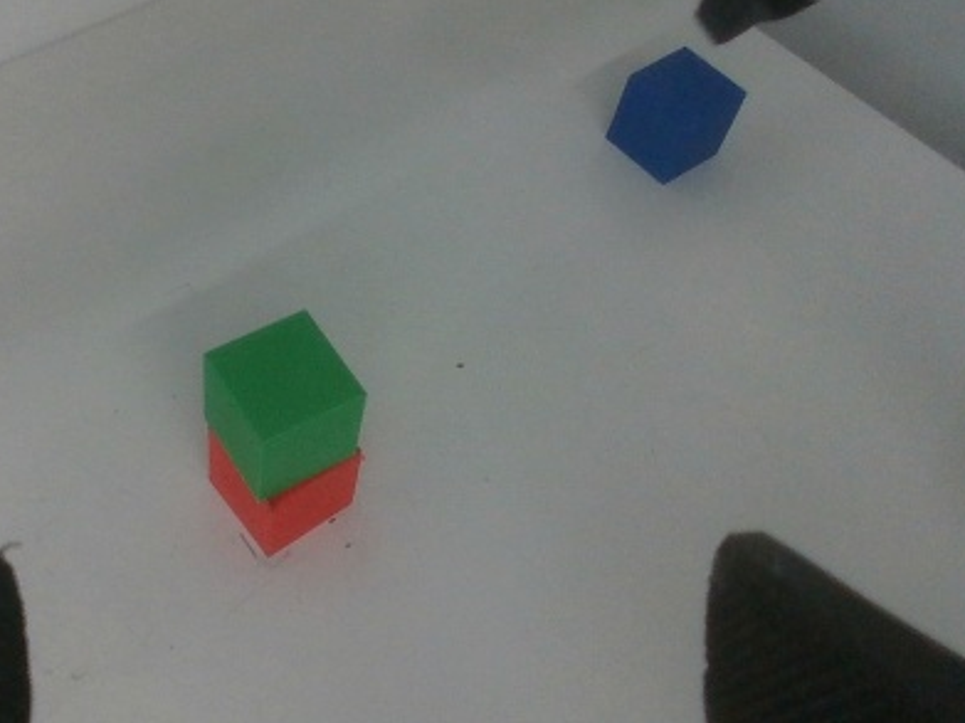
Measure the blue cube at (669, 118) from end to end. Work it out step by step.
Physical size ≈ 7.0 cm
Endpoints: (635, 161), (712, 65)
Apparent size = √((712 − 635)² + (161 − 65)²) = 123 px
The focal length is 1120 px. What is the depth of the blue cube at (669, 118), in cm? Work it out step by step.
Distance from the camera = focal length × physical size / apparent size = 1120 × 7.0 / 123 = 63.7 cm
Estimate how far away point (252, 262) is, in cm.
64.2
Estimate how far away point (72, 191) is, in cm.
66.9
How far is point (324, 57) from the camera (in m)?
0.753
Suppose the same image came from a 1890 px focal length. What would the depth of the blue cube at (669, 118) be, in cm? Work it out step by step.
Distance from the camera = focal length × physical size / apparent size = 1890 × 7.0 / 123 = 107.6 cm
